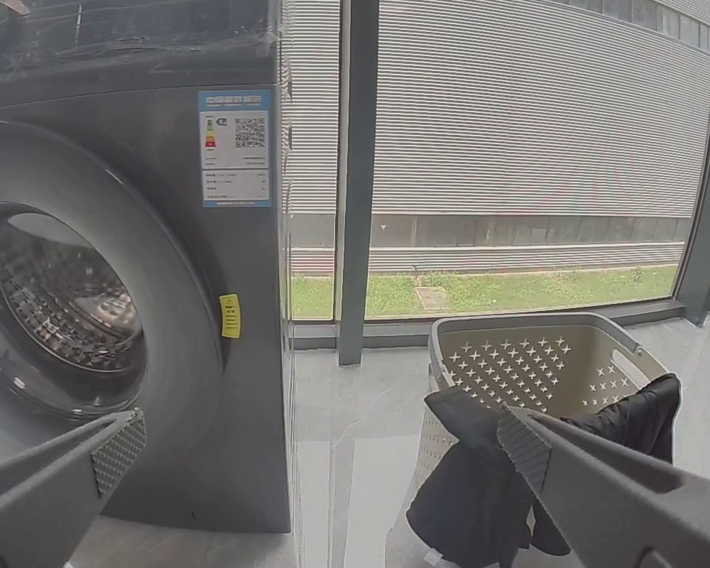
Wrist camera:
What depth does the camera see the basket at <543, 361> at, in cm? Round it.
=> approx. 70 cm
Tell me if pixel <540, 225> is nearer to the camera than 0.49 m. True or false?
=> false
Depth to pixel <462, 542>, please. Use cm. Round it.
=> approx. 47 cm
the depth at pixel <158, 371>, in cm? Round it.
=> approx. 38 cm
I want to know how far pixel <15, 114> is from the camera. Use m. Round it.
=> approx. 0.25 m
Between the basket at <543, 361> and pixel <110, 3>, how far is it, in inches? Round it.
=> approx. 34 in
